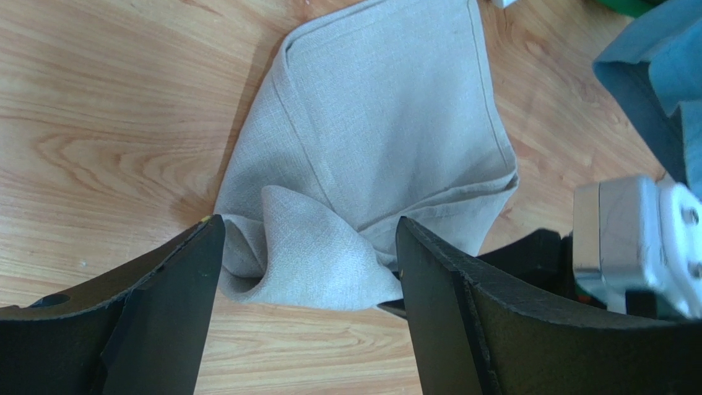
Sideways adjustment for the large beige woven napkin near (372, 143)? -> right 4.1 cm
Does the TCP fall short of the large beige woven napkin after 6 cm along its heading? -> yes
